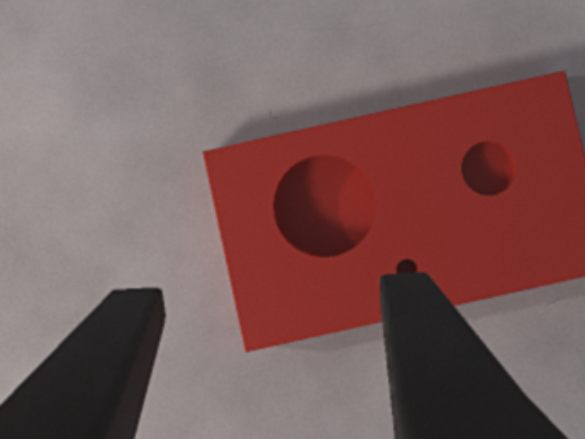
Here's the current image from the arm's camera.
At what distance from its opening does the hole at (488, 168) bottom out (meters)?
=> 0.009
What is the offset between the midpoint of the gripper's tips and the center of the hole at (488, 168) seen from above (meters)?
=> 0.055
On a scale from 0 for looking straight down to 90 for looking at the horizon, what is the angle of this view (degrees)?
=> 6
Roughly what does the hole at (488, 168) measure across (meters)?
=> 0.018
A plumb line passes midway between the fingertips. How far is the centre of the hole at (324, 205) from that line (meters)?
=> 0.012
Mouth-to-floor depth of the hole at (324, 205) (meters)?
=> 0.014
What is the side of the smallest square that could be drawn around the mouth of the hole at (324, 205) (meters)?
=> 0.033
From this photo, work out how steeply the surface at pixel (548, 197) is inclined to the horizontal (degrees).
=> 0
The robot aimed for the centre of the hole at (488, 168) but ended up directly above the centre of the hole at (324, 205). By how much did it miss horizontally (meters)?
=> 0.055
